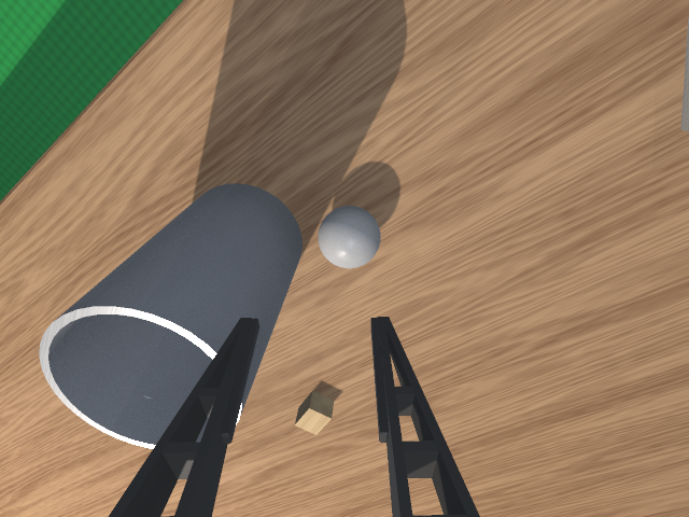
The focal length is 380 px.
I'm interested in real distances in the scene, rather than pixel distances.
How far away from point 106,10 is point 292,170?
890 mm

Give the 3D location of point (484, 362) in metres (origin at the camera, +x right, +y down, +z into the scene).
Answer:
(0.095, 0.070, 0.257)

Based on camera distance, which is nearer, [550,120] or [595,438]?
[550,120]

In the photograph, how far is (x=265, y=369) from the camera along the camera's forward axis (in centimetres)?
27.9

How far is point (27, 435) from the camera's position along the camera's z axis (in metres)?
0.348

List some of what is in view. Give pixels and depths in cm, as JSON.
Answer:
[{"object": "mug", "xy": [181, 293], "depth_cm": 12.4}, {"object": "ball", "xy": [349, 237], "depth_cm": 18.5}, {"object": "block", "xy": [314, 413], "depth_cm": 27.3}]

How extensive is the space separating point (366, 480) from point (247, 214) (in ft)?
0.902

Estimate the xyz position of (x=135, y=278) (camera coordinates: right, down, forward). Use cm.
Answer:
(-6.9, 0.7, 12.6)

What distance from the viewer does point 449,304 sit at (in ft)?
0.776

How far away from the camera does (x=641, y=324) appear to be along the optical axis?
0.760 feet

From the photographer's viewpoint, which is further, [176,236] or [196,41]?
[196,41]

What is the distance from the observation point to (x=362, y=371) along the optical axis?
27.1cm

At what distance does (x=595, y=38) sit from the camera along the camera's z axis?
0.163 m

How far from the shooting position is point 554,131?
7.18 inches

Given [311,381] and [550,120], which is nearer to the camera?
[550,120]

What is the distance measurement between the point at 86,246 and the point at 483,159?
24.0cm

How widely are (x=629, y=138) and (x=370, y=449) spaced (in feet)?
0.908

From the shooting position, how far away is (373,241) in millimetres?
190
